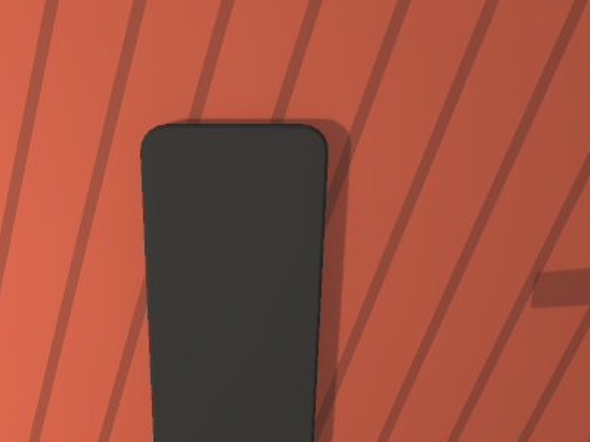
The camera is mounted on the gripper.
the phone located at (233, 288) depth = 23.9 cm
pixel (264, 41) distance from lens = 22.7 cm
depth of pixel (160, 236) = 23.1 cm
